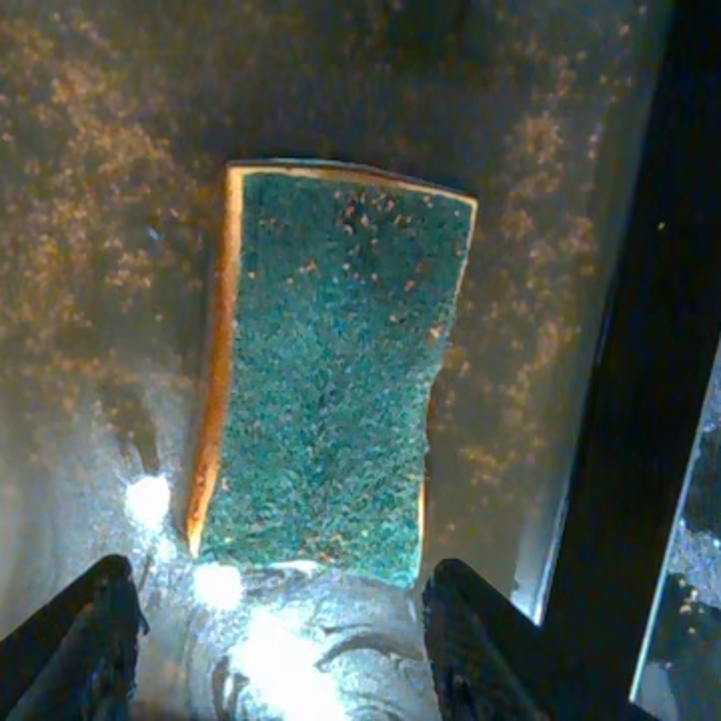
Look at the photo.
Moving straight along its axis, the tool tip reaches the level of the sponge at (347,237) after 0.060 m.
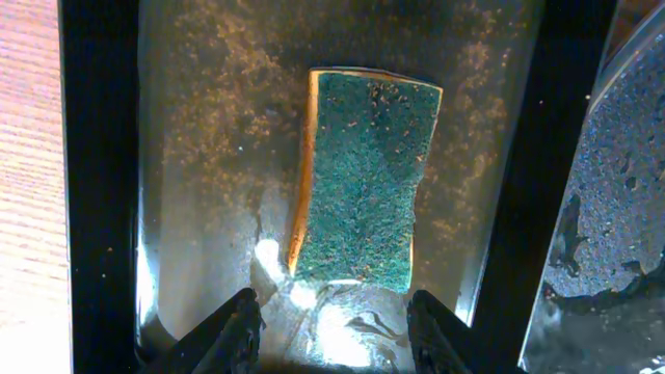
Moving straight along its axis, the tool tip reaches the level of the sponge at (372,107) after 0.059 m.
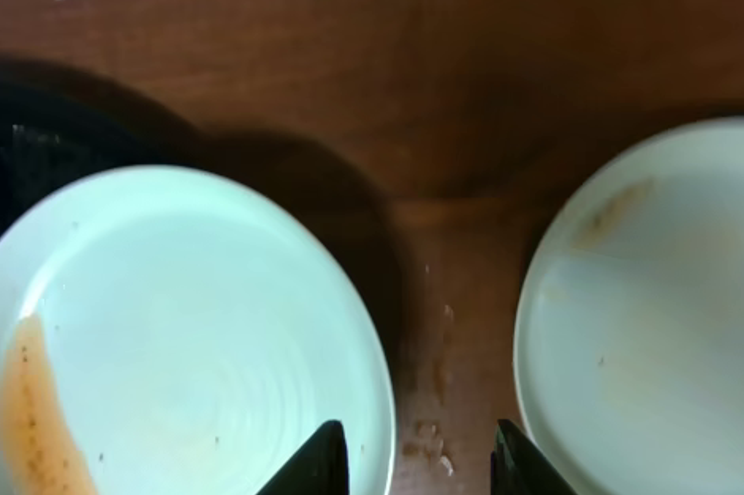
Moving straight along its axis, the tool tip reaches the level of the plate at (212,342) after 0.113 m.
